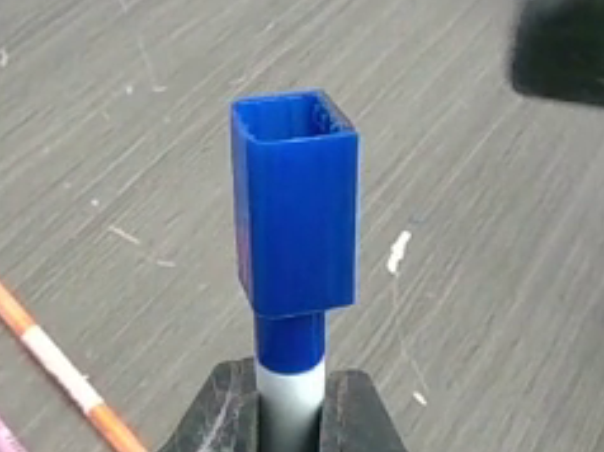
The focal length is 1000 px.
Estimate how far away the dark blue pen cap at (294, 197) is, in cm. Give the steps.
Real span ≈ 2.5 cm
Edge pixels: (294, 92), (294, 313)
Span in pixels = 313 − 92 = 221 px
Distance = focal length × real span / span in pixels = 1000 × 2.5 / 221 = 11.3 cm
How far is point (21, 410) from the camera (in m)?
0.439
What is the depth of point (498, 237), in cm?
57.8
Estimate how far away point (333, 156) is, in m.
0.107
